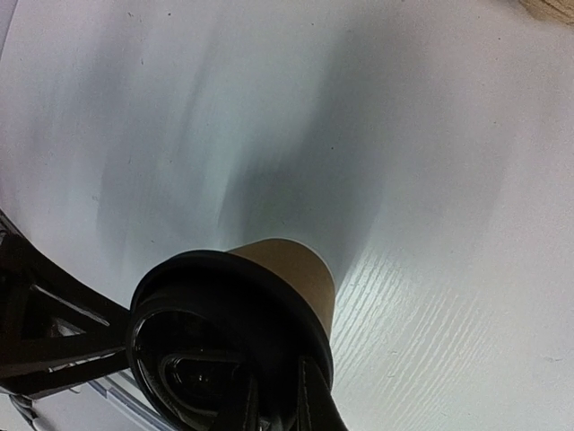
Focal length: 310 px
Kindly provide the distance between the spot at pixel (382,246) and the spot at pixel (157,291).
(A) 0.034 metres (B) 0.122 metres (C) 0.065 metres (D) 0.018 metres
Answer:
B
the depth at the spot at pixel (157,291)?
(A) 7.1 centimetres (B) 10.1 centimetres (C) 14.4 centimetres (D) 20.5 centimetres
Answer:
B
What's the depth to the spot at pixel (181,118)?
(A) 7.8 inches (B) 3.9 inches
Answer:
A
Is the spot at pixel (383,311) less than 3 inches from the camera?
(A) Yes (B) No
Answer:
B
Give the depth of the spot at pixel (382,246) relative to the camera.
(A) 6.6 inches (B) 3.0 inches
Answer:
A
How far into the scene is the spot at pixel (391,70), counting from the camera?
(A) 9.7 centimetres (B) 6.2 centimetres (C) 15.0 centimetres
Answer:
C
